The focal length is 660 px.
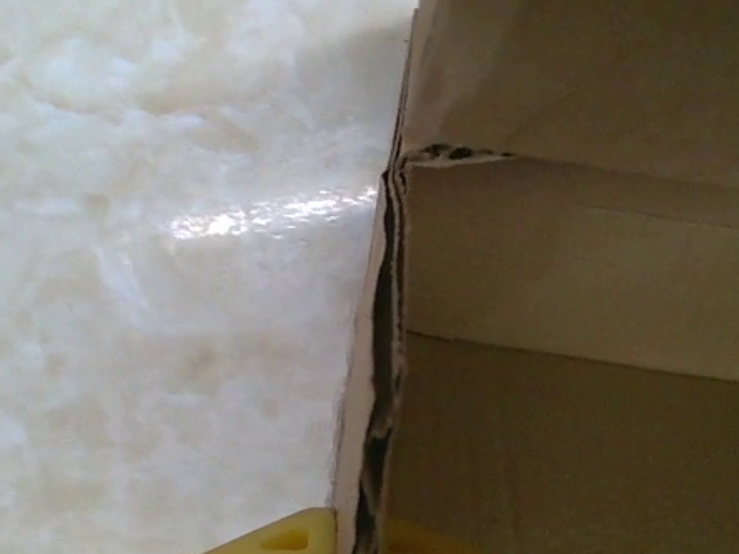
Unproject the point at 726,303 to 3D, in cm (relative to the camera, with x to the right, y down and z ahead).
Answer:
(13.2, 1.0, 24.7)

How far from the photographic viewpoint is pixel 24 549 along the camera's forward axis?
0.316m

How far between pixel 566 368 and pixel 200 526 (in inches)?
7.35

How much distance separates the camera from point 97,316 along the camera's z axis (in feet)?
0.957

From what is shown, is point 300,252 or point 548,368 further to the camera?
point 300,252

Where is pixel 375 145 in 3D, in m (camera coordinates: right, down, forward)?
(0.002, -0.054, 0.272)

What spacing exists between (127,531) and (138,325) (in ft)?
0.349

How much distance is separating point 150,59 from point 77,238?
0.084m

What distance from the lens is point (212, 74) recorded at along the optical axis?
27.0 centimetres

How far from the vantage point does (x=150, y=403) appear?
29.8 cm

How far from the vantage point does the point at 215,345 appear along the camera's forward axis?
291 millimetres

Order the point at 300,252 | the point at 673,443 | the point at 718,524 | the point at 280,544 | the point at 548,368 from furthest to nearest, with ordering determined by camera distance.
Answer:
the point at 300,252 → the point at 548,368 → the point at 673,443 → the point at 718,524 → the point at 280,544

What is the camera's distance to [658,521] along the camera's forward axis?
0.672ft

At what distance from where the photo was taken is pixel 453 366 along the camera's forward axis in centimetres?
25.1

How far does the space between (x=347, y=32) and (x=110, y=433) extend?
20.9cm

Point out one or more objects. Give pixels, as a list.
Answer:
- box (619, 252)

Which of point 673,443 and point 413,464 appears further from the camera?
point 673,443

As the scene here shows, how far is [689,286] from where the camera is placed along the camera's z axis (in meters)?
0.243
